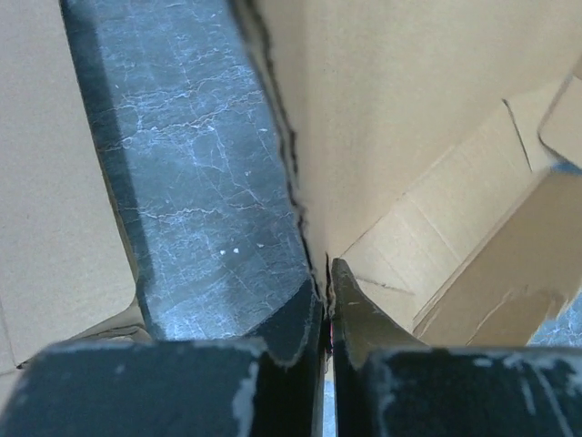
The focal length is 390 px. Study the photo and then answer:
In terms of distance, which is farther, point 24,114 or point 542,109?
point 542,109

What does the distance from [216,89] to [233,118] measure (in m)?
0.020

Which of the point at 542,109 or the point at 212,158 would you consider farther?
the point at 542,109

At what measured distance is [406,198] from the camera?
240 millimetres

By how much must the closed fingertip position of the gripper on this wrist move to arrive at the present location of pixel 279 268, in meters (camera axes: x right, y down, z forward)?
(-0.020, 0.009, 0.077)

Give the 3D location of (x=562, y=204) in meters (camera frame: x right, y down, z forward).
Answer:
(0.183, -0.010, 0.246)

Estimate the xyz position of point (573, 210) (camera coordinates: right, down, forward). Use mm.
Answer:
(188, -5, 241)

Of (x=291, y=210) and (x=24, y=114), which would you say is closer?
(x=24, y=114)

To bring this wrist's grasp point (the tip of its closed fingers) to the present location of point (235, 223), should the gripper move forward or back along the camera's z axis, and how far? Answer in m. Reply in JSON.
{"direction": "forward", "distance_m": 0.078}

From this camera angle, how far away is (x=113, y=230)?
7.41 inches

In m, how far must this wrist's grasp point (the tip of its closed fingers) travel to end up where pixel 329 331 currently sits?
0.060

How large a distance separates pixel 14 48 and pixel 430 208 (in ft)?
0.764

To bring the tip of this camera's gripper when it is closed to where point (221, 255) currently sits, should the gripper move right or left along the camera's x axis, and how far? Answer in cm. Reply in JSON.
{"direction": "left", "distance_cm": 5.2}

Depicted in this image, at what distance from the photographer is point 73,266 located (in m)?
0.189

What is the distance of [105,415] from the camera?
0.032 m

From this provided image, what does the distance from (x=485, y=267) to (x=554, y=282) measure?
0.130ft

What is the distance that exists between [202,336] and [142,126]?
119 millimetres

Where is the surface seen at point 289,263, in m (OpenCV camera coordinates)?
(0.000, 0.026, 0.227)

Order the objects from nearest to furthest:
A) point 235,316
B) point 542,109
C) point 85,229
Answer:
1. point 85,229
2. point 235,316
3. point 542,109

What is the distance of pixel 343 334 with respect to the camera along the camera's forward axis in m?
0.080

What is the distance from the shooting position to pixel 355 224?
212 mm

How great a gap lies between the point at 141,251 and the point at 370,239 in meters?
0.126

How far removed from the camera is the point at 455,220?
0.244 meters

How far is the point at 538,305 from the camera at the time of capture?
21.0cm

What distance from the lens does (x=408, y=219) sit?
23.7cm

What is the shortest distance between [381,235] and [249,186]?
83mm

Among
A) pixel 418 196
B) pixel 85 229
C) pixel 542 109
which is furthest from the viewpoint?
pixel 542 109
